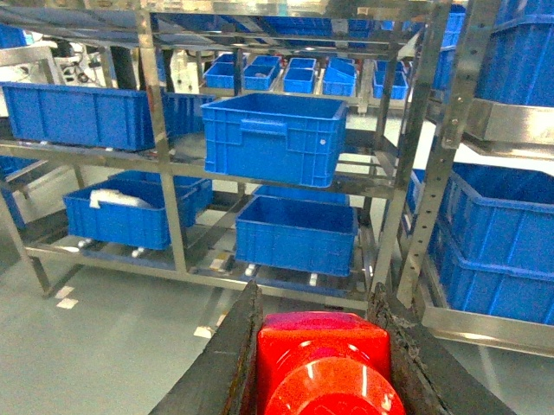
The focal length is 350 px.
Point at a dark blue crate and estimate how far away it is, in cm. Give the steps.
Location: (300, 235)
Edges: (236, 226), (353, 242)
Size in pixels = sqrt((353 - 236)^2 + (242 - 226)^2) = 118 px
True size: about 40.7 cm
Distance from the camera = focal length * true size / size in pixels = 350 * 40.7 / 118 = 120.7 cm
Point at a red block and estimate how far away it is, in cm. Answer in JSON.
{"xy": [324, 362], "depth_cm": 6.9}
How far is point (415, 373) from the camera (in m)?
0.07
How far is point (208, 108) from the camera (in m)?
0.81
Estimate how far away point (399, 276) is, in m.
1.10
